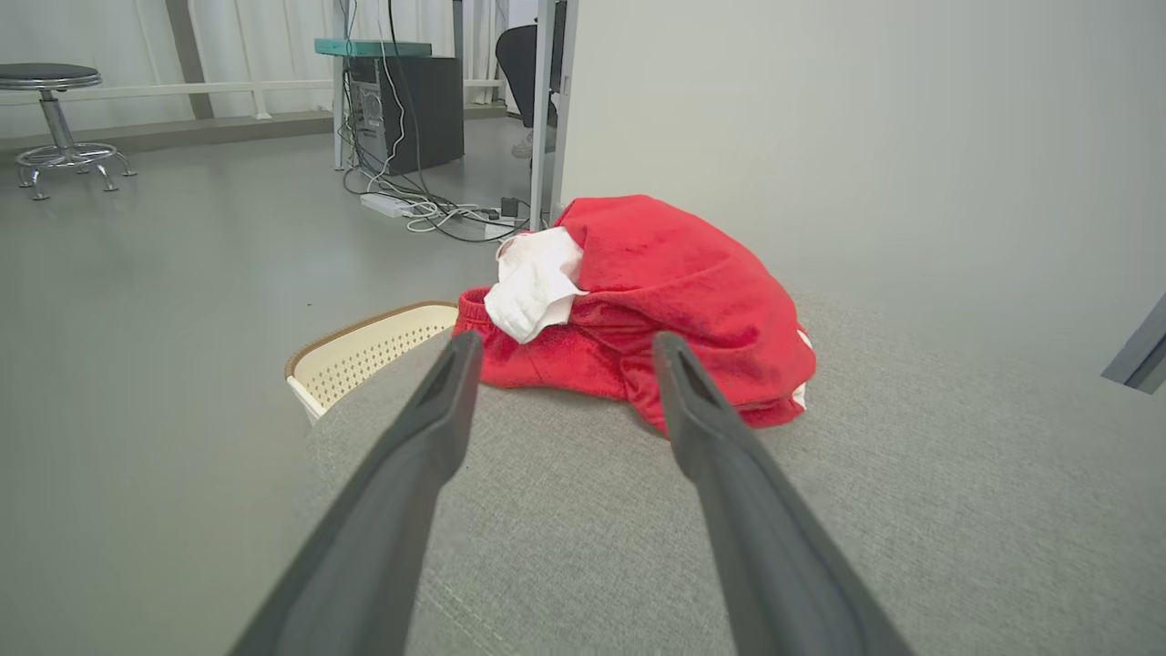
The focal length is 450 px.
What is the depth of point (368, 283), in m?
1.140
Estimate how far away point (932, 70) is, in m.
0.585
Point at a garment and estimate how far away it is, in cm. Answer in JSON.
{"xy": [656, 292], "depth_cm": 24.7}
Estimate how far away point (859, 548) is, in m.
0.217
